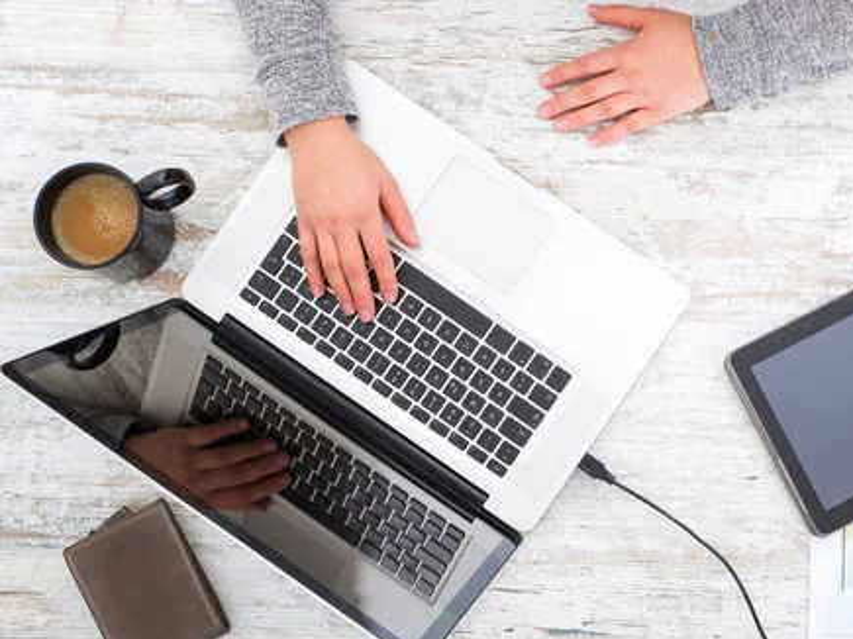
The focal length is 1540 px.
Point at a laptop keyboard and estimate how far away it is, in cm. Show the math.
Pixel: (422, 353)
Endpoints: (257, 271), (544, 416)
Span in the image = √((544 - 257)² + (416 - 271)²) = 322 px
Physical span ≈ 26.2 cm
Depth = focal length × physical span / span in the image = 1540 × 26.2 / 322 = 125.3 cm
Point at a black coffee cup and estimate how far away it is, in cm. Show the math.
Pixel: (148, 210)
Endpoints: (34, 218), (191, 196)
Span in the image = √((191 - 34)² + (218 - 196)²) = 159 px
Physical span ≈ 12.7 cm
Depth = focal length × physical span / span in the image = 1540 × 12.7 / 159 = 123.0 cm
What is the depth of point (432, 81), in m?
1.298
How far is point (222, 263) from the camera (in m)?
1.267
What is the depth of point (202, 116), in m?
1.299
